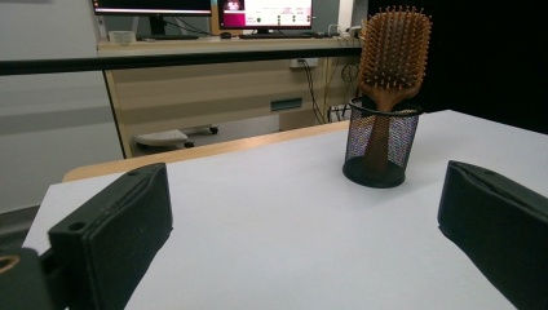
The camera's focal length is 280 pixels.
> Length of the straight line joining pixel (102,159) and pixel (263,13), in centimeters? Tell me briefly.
~122 cm
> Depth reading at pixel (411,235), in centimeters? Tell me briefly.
It's roughly 27 cm from the lens.
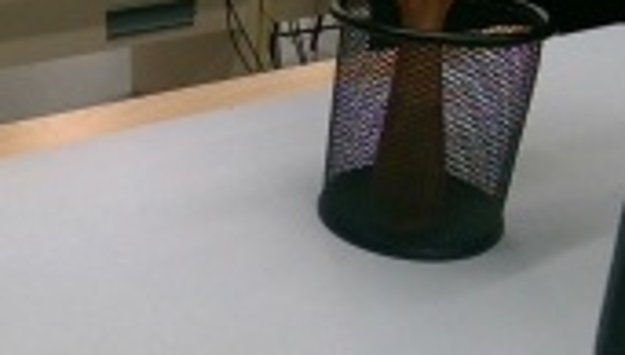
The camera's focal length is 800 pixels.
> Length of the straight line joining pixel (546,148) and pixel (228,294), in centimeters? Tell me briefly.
~24 cm
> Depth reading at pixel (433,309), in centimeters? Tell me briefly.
It's roughly 32 cm from the lens.
